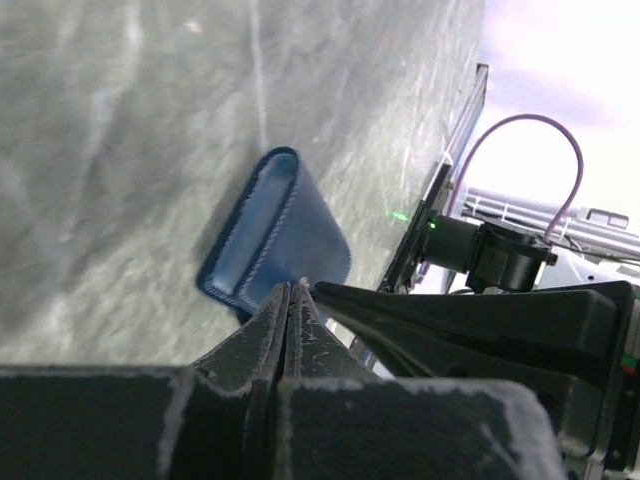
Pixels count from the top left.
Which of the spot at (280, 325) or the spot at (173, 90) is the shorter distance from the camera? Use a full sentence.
Comparing how far the spot at (280, 325) and the spot at (173, 90) are from the camera, the nearer is the spot at (280, 325).
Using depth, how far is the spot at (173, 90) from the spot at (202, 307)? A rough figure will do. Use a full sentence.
In the real scene, the spot at (173, 90) and the spot at (202, 307) are separated by 10 centimetres, point to point.
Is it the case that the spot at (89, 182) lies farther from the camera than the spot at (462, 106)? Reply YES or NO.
NO
